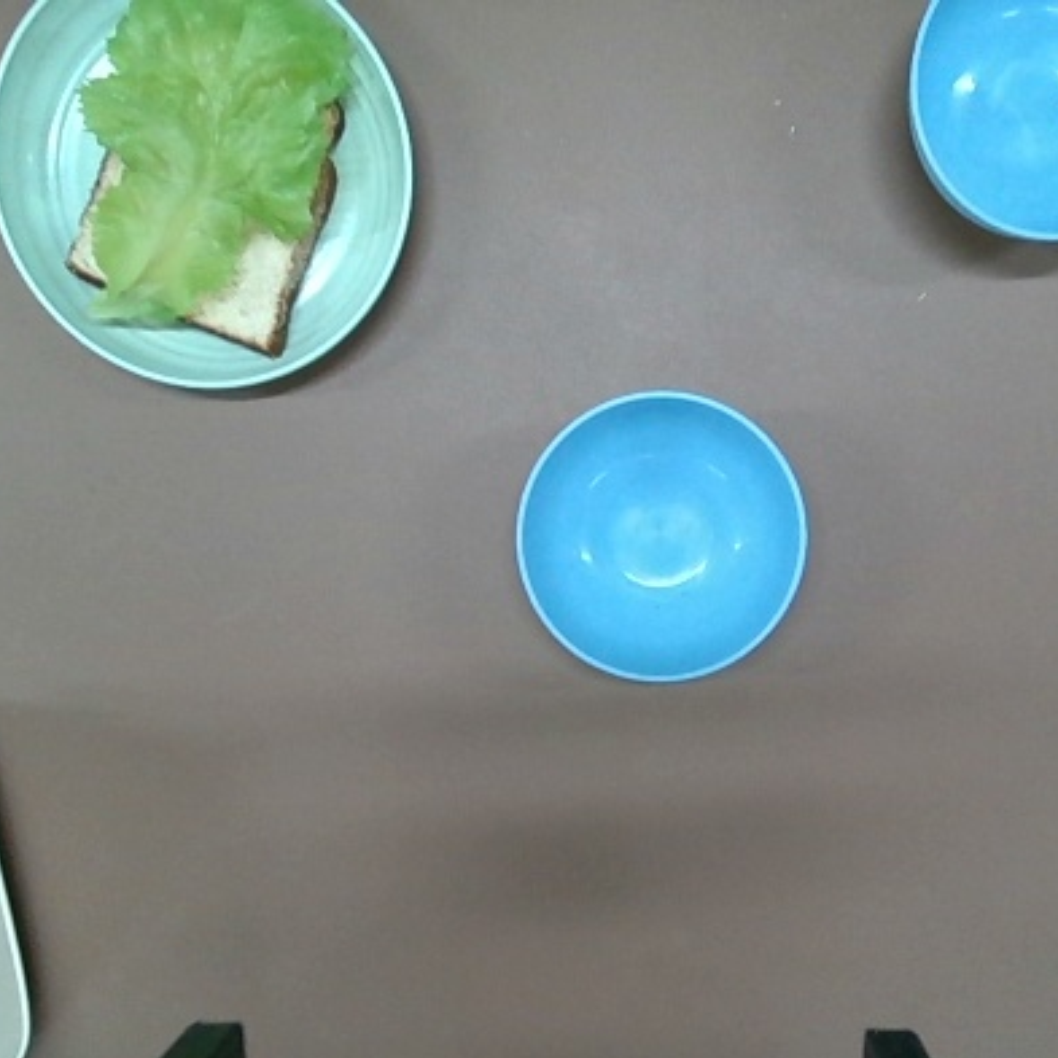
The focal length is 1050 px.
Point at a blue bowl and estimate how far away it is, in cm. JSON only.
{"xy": [660, 526], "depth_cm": 52.4}
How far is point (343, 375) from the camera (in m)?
0.525
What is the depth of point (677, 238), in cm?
51.2
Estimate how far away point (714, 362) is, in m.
0.522
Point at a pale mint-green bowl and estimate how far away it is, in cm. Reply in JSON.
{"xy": [39, 149], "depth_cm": 49.7}
